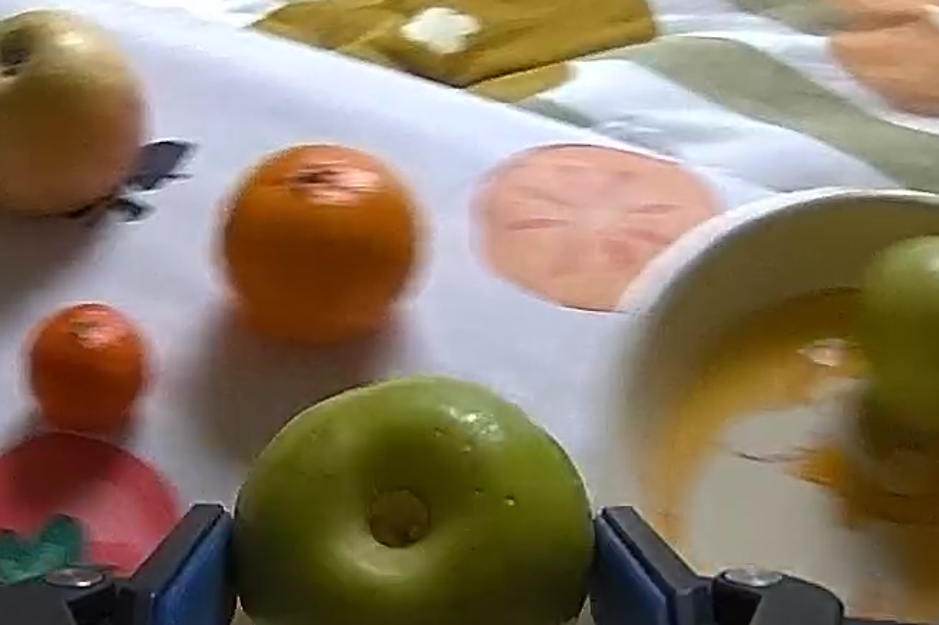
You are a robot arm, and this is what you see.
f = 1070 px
In a nearest-first ordering of the orange fruit located at (321,231) and the green apple located at (409,535) by distance from the camera, would placing the green apple located at (409,535) first be wrong or correct?
=> correct
If the gripper ignored the item closer to the image's top edge, which of the orange fruit located at (321,231) or the green apple located at (409,535) would it pick?
=> the green apple
